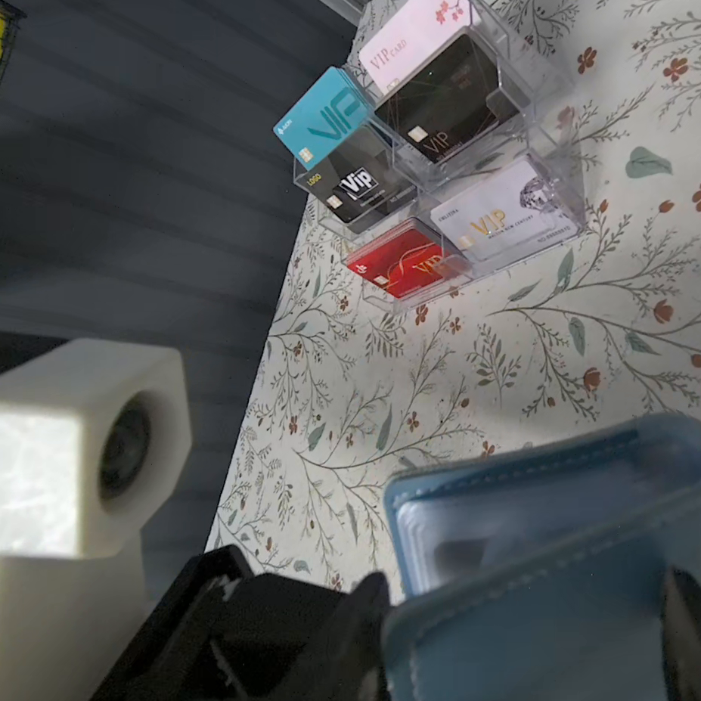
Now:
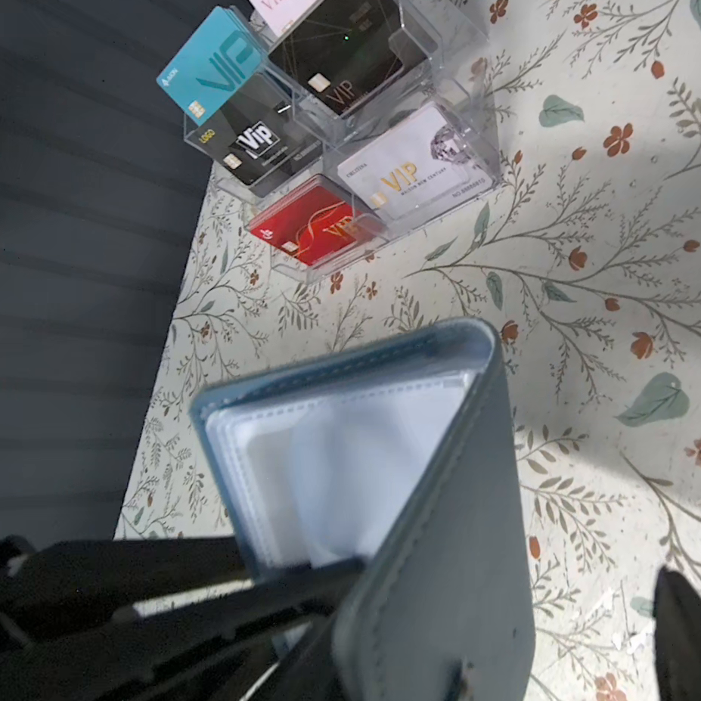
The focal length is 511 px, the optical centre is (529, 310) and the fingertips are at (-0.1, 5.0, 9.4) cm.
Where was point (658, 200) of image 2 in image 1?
out of view
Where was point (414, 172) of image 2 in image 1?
[502, 218]
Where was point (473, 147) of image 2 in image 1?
[560, 197]
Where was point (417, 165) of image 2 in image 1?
[505, 212]
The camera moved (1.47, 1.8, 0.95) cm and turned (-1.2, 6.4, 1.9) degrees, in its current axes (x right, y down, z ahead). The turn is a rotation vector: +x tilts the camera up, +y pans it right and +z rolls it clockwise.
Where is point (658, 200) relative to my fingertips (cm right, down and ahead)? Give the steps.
Same point in image 1: out of view, so can't triangulate
Depth ~ 24.3 cm
Right of the camera ~ 6.1 cm
Down from the camera ~ -4.9 cm
From the fingertips = (right, down, depth) - fingertips = (6.1, -4.9, 24.3) - (-0.1, 5.0, 9.4) = (6.2, -9.9, 14.9) cm
Between the fingers? no
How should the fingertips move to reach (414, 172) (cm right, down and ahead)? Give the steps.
Same point in image 1: (502, 218)
Lens distortion: small, but non-square pixels can throw off triangulation
Depth ~ 30.8 cm
Right of the camera ~ -7.0 cm
Down from the camera ~ -7.8 cm
From the fingertips = (right, down, depth) - fingertips = (-7.0, -7.8, 30.8) - (-0.1, 5.0, 9.4) = (-6.9, -12.8, 21.4) cm
Between the fingers? no
